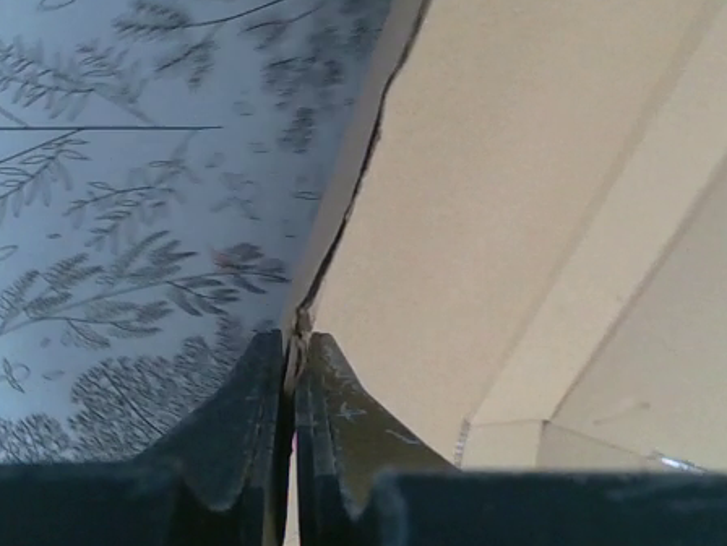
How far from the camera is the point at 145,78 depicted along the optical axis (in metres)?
0.21

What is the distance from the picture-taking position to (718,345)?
1.173ft

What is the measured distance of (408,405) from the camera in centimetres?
32.8

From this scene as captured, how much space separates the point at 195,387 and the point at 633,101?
0.666ft

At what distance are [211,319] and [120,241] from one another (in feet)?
0.15

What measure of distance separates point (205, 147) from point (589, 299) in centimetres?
19.8

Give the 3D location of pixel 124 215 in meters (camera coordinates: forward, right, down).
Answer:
(0.221, -0.078, -0.019)

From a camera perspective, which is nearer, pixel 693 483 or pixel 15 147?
pixel 693 483

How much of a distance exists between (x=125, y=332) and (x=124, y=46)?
3.68 inches

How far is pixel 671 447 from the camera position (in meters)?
0.39

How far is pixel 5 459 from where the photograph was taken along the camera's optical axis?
0.22m

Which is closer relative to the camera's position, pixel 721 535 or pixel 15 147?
pixel 721 535

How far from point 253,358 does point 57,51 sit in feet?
0.43

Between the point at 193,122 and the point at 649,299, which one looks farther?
the point at 649,299

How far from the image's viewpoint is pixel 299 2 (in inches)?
9.45

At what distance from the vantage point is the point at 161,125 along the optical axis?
8.71 inches

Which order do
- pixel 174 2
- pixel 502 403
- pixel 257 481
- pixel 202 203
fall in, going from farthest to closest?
pixel 502 403 > pixel 202 203 > pixel 174 2 > pixel 257 481

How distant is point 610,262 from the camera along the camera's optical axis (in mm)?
328

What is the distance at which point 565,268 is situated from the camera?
32.1cm

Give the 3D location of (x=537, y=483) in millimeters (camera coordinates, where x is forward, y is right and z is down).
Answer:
(34, 8, 10)

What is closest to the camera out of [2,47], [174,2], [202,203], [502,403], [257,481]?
[257,481]

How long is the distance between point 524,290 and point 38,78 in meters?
0.22

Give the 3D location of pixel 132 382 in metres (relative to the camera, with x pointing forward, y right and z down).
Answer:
(0.239, -0.081, 0.038)
